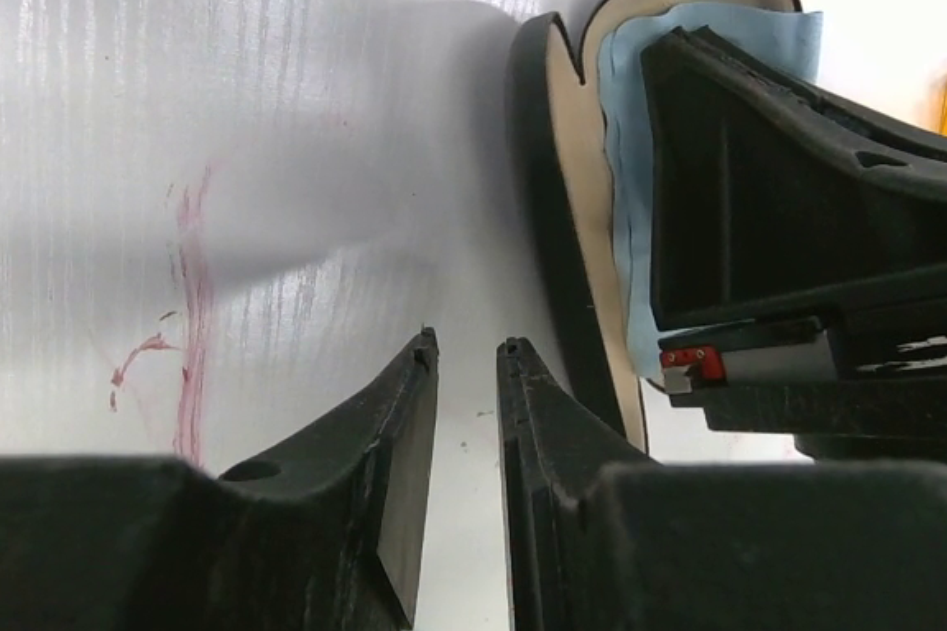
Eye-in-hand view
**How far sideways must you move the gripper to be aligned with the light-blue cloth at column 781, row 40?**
Right 8.0 cm

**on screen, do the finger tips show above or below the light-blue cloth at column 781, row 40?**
Below

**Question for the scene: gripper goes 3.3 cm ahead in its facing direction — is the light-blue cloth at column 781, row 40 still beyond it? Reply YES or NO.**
YES

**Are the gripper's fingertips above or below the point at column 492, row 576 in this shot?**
Above

